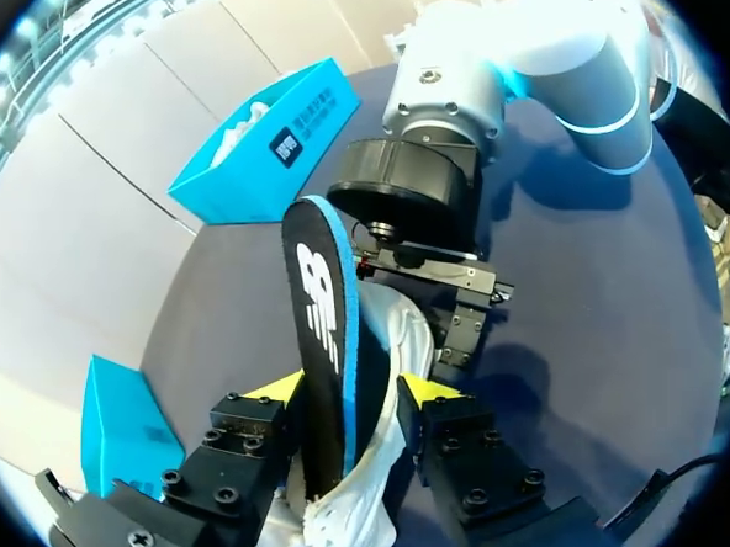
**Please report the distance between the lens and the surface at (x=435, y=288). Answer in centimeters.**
23.7

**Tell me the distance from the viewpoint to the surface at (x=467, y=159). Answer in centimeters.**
13.1

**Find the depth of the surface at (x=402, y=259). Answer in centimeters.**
15.9

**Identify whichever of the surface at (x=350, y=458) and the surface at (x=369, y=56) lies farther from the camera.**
surface at (x=369, y=56)

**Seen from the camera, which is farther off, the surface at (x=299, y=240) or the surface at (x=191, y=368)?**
surface at (x=191, y=368)

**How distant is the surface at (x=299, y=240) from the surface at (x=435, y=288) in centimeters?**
15.4

